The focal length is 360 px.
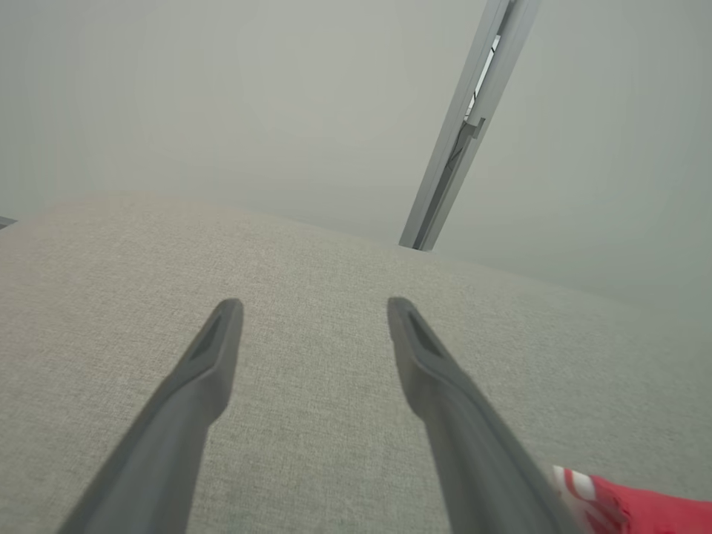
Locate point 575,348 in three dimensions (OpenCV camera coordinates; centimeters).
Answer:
(18.8, 7.0, 32.1)

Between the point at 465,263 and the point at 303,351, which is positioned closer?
the point at 303,351

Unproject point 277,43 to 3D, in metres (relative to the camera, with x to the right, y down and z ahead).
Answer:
(-0.129, -0.371, 0.597)

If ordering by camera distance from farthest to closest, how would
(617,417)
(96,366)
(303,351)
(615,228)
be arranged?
1. (615,228)
2. (617,417)
3. (303,351)
4. (96,366)

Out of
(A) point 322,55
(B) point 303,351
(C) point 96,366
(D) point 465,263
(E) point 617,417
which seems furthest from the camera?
(A) point 322,55

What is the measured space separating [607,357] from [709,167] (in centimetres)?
59.0

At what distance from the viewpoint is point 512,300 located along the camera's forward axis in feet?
1.235

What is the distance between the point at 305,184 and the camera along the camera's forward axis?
2.311ft

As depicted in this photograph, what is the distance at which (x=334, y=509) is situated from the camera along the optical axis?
0.156 m

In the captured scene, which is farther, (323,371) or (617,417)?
(617,417)

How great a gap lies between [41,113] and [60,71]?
0.102m

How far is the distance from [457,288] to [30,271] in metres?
0.365

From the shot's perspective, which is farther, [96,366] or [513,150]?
[513,150]

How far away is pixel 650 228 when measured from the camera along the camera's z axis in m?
0.728

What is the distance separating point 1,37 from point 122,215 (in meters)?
0.605

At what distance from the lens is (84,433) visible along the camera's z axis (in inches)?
6.04

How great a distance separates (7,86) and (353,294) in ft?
2.743

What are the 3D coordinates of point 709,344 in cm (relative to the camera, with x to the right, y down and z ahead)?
(40.0, 8.8, 42.4)

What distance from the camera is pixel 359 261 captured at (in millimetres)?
375

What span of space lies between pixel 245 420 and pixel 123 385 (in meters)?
0.069

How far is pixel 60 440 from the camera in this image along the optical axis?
0.148m

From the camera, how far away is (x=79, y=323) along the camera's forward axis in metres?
0.207

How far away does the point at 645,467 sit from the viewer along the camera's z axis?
223 millimetres
